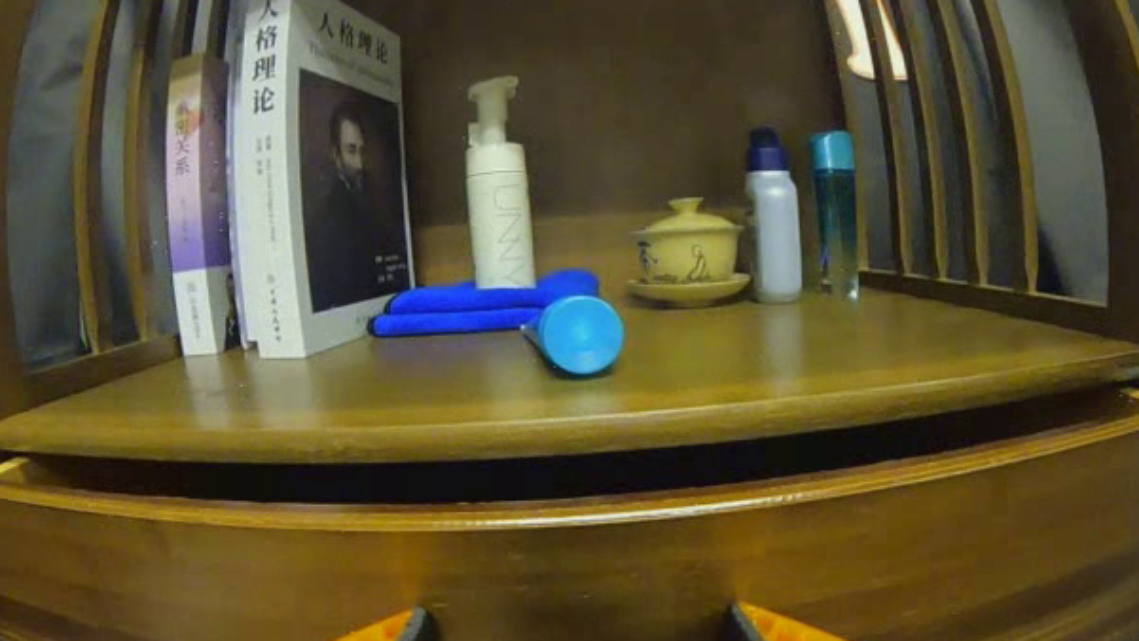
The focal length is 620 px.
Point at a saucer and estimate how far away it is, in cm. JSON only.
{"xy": [709, 291], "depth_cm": 39.9}
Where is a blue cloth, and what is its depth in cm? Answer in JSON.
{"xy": [455, 300], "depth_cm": 38.5}
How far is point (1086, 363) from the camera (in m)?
0.19
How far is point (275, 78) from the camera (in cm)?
29.2
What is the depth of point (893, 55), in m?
0.38
